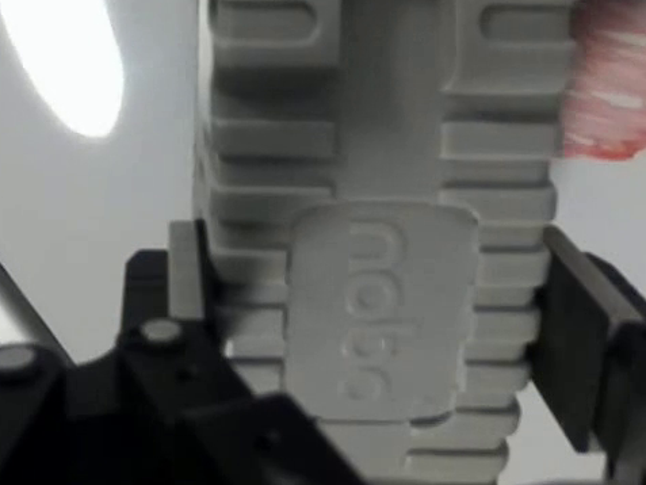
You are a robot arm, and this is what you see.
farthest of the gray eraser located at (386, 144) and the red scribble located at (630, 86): The red scribble
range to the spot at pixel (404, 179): 14.9 cm
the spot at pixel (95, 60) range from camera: 19.3 cm
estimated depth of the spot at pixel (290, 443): 9.7 cm
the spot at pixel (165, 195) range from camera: 22.2 cm
